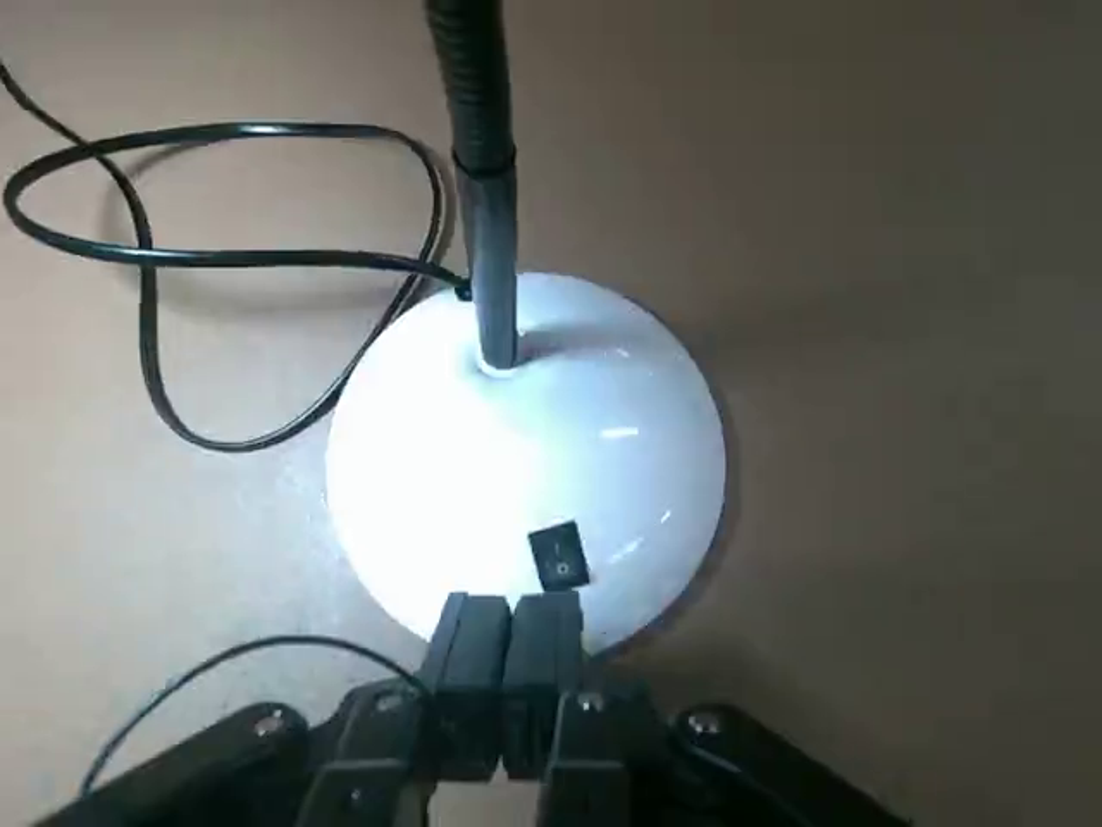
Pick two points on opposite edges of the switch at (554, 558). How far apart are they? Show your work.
Actual size ≈ 1.5 cm
Opposite edges: (536, 563), (583, 552)
Size in the image = √((583 − 536)² + (563 − 552)²) = 48 px
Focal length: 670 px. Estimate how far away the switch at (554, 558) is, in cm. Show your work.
Distance from the camera = focal length × actual size / size in the image = 670 × 1.5 / 48 = 20.9 cm
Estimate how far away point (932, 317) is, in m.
0.260
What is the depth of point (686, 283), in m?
0.260
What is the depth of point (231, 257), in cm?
19.7
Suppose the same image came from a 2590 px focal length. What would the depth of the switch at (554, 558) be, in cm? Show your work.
Distance from the camera = focal length × actual size / size in the image = 2590 × 1.5 / 48 = 80.9 cm
